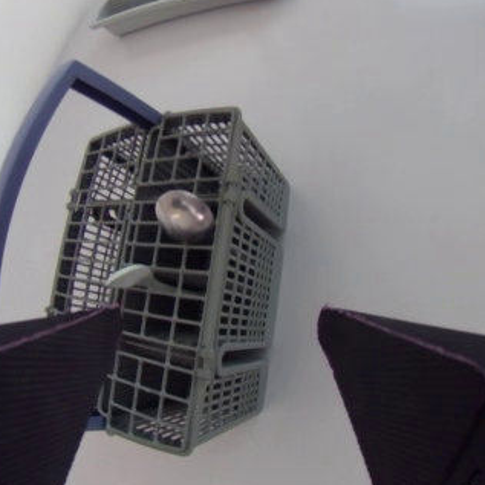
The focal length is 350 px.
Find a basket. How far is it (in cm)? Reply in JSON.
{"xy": [204, 162], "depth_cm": 22.2}
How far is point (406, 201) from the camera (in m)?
0.261
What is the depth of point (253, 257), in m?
0.240
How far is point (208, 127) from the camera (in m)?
0.226
